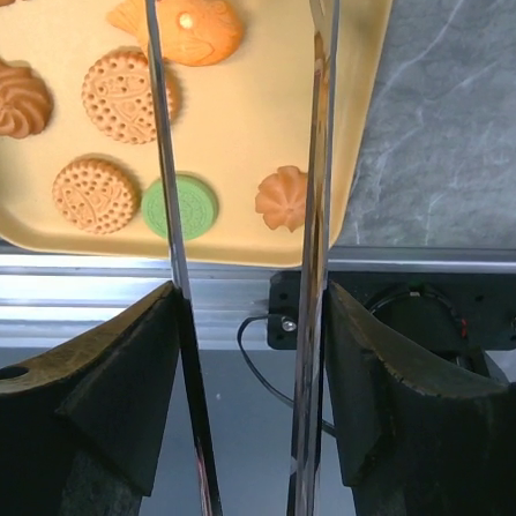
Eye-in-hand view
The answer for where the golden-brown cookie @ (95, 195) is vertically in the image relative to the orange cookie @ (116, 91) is down.
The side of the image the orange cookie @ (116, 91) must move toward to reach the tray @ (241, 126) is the right.
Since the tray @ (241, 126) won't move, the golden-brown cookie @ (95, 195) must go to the right in the image to meet it.
